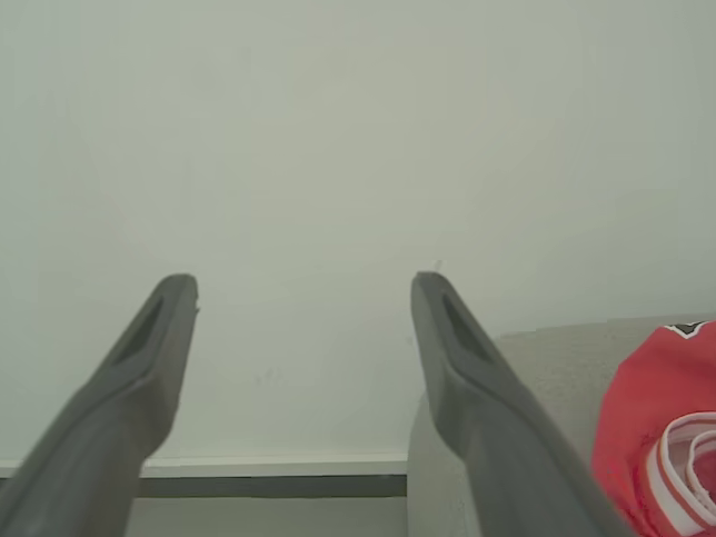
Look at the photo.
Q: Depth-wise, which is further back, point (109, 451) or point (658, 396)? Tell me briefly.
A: Farther: point (658, 396)
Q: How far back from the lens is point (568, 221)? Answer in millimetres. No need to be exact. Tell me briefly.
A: Estimated at 578mm.
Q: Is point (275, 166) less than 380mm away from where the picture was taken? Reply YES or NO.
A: NO
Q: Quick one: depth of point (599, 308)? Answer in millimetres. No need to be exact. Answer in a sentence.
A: Point (599, 308) sits about 616mm away.
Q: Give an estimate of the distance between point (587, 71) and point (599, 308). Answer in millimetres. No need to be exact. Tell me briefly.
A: approx 255mm
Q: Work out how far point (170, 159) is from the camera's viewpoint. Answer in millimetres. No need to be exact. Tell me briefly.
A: 573mm.
